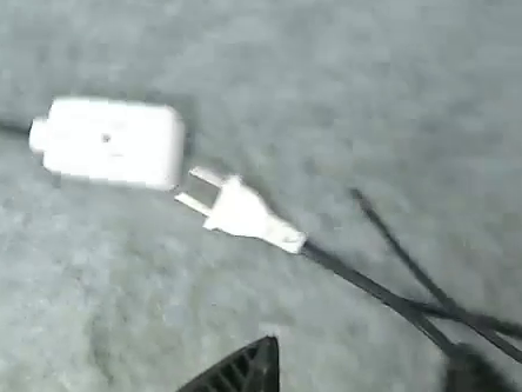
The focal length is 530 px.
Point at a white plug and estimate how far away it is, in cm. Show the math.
Location: (107, 140)
Opposite edges: (101, 181), (112, 101)
Size in pixels = sqrt((112 - 101)^2 + (181 - 101)^2) = 81 px
Actual size ≈ 3.1 cm
Depth = focal length * actual size / size in pixels = 530 * 3.1 / 81 = 20.3 cm
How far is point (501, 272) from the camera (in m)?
0.222
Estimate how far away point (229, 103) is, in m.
0.227
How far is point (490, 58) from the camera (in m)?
0.226
